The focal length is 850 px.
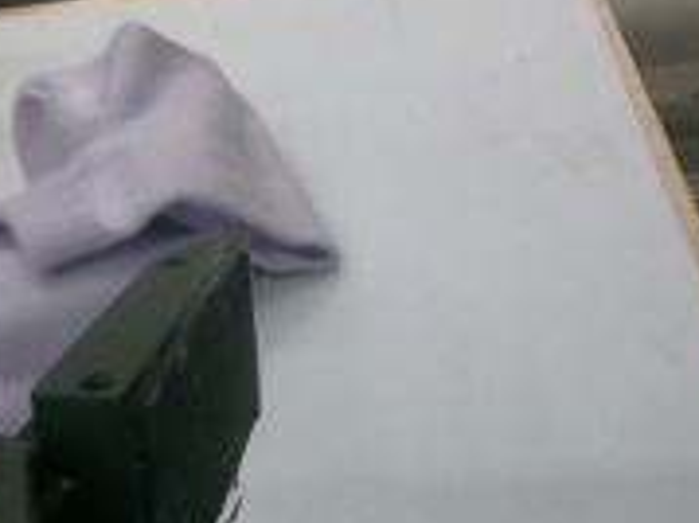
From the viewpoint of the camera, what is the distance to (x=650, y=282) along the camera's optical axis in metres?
0.19

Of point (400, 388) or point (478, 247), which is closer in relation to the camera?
point (400, 388)

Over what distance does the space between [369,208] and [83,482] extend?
0.18 m

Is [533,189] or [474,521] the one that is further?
[533,189]

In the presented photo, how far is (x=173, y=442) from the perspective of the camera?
7.7 cm

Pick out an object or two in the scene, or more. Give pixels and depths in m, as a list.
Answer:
- purple sock [37,290]: 0.195 m

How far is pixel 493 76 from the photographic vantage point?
0.30 metres

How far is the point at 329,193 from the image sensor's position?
0.26 m

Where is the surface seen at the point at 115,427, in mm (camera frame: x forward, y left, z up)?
(71, 18, -13)

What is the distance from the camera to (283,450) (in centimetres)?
18.0

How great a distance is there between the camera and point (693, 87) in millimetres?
1624

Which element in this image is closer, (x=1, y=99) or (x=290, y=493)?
(x=290, y=493)

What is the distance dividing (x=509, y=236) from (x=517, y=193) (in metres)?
0.02

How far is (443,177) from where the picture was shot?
0.25 meters

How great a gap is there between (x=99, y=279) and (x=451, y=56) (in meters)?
0.17

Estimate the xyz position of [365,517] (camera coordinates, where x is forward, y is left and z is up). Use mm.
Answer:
(161, -3, -48)

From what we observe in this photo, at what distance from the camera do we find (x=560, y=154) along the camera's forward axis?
9.74 inches
